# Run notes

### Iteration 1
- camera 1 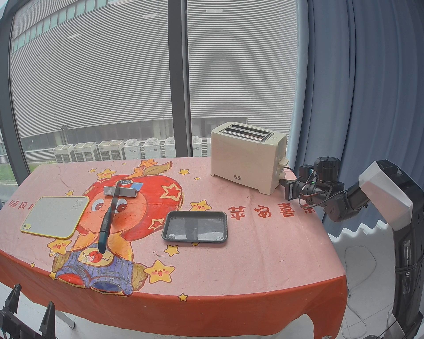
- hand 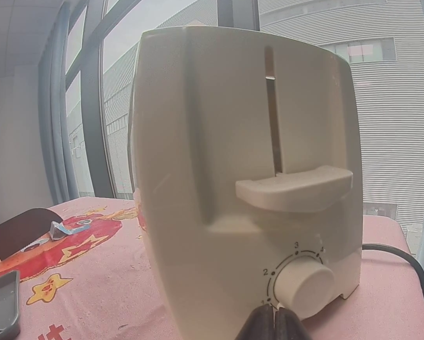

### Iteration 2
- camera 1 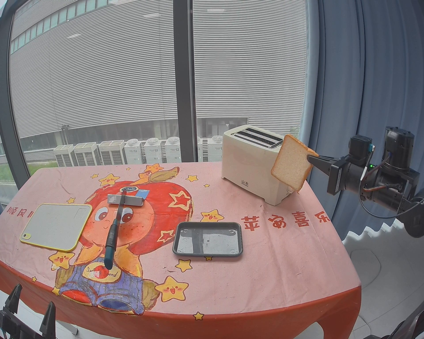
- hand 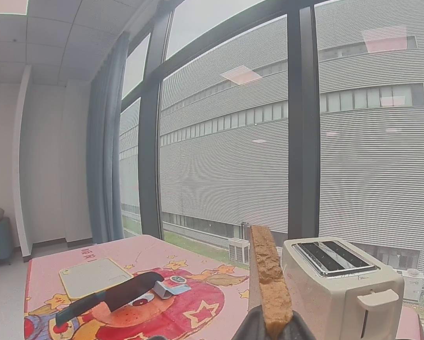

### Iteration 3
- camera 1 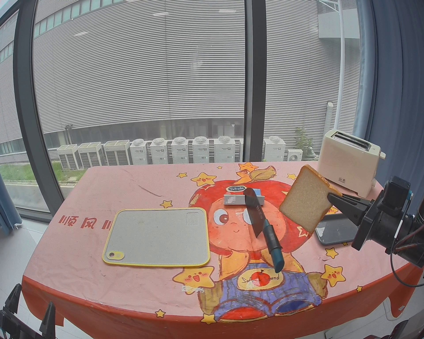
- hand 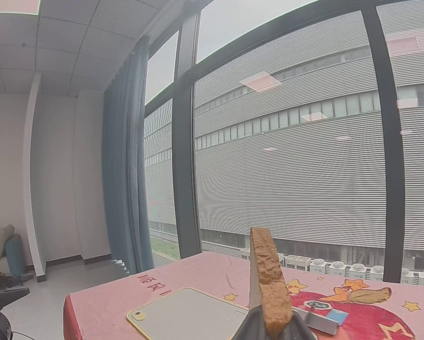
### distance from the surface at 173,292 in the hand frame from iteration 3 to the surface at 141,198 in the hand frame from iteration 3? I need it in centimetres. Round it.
approx. 172 cm

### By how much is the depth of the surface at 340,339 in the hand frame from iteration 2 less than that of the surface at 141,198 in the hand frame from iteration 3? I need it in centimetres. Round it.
198 cm

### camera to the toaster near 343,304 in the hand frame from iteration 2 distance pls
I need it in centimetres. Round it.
approx. 16 cm

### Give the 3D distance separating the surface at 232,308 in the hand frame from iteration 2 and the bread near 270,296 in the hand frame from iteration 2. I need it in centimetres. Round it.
approx. 40 cm

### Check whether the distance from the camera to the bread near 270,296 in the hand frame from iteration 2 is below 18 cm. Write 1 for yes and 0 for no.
1

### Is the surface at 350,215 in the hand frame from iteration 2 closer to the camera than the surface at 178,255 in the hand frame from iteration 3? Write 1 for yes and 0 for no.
1

